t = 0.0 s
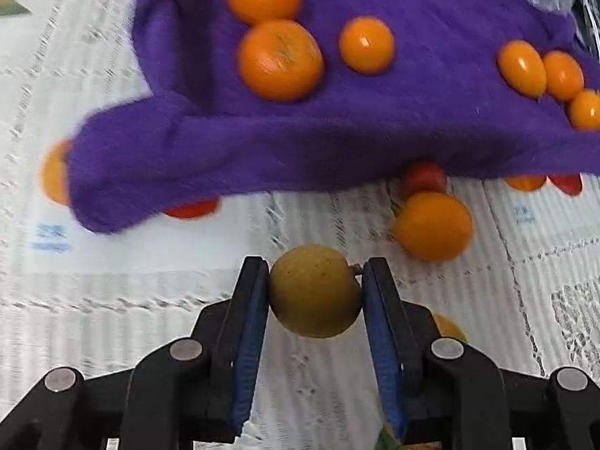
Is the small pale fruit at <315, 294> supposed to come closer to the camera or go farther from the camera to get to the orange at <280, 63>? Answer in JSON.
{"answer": "farther"}

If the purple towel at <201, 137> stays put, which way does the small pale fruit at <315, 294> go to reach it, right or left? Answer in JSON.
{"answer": "left"}

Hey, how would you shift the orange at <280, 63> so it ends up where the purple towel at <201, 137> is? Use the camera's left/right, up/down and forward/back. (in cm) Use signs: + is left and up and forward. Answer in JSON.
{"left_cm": 2.6, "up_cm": -3.6, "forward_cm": -3.8}

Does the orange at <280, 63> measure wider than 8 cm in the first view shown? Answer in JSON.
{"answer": false}

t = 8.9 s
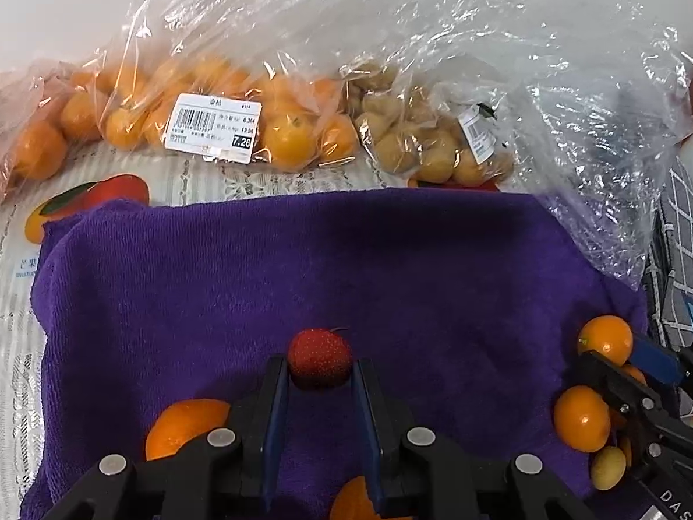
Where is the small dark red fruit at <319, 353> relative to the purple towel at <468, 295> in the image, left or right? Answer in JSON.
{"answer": "left"}

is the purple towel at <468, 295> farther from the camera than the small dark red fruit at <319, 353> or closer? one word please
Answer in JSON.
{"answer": "farther"}

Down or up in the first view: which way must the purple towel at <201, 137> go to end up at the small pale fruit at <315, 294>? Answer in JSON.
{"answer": "down"}

